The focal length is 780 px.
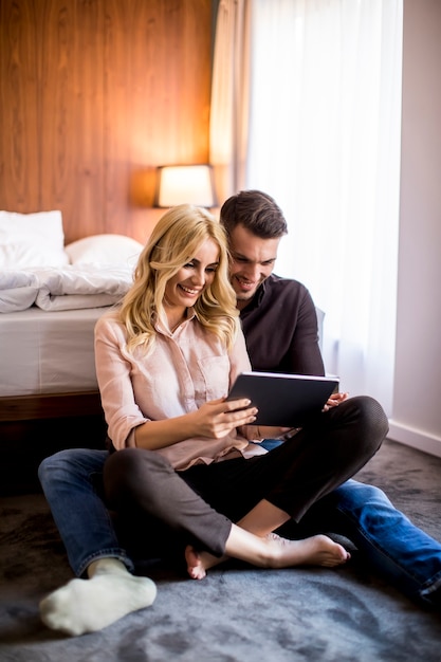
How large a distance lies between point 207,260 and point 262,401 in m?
0.36

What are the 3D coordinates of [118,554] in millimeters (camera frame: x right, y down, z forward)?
(-203, 447, 1552)

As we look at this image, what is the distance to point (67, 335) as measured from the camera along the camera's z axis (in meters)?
2.23

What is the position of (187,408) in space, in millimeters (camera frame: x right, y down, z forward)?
(-74, 176, 1757)

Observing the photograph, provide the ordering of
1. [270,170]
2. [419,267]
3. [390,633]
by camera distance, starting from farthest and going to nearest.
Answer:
[270,170]
[419,267]
[390,633]

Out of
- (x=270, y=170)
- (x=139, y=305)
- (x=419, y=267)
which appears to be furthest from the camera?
(x=270, y=170)

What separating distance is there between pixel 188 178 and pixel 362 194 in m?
1.29

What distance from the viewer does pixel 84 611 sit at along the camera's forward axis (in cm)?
139

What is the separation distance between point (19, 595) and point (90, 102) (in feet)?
10.4

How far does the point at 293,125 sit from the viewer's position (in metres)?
3.67

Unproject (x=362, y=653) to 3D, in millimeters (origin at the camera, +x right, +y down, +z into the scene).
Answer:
(250, 569, 1371)

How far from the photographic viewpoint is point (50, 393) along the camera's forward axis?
221 centimetres

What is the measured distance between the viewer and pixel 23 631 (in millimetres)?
1431

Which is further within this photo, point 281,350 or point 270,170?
point 270,170

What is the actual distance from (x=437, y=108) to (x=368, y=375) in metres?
1.06

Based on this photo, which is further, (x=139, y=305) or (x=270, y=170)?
(x=270, y=170)

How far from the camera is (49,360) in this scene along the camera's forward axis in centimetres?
221

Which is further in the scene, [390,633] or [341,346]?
[341,346]

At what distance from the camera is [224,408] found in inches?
60.2

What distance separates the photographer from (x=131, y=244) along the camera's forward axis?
13.0ft

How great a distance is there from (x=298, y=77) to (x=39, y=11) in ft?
4.77

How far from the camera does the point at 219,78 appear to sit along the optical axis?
4285 millimetres

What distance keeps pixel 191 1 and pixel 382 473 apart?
3.03m
